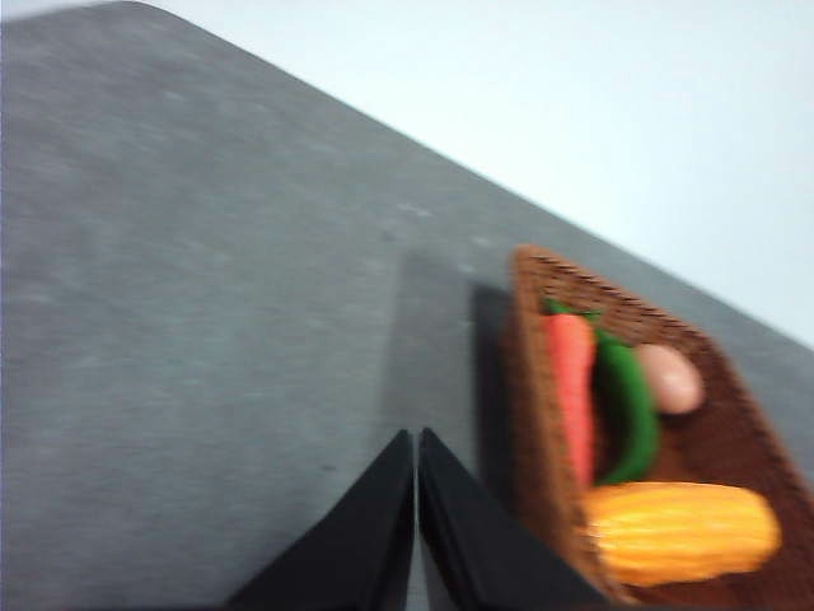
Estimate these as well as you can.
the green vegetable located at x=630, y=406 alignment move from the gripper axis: 13.8 centimetres right / 12.2 centimetres down
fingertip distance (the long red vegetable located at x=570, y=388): 24.1 centimetres
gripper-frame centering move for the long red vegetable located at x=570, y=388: 9.1 centimetres right / 9.6 centimetres down
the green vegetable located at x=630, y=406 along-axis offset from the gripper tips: 22.5 centimetres
